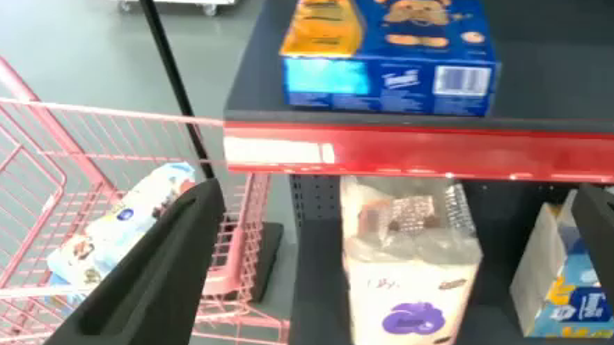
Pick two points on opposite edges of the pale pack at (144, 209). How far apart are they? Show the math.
Actual size ≈ 22.4 cm
Edge pixels: (61, 278), (193, 170)
Apparent size = sqrt((193 - 61)^2 + (278 - 170)^2) = 171 px
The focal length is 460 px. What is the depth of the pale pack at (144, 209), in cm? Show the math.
Depth = focal length * actual size / apparent size = 460 * 22.4 / 171 = 60.3 cm
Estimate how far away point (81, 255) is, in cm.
60.4
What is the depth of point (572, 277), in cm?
58.4
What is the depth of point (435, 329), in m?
0.64
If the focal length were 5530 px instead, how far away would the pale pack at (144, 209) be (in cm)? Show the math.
Depth = focal length * actual size / apparent size = 5530 * 22.4 / 171 = 724.4 cm
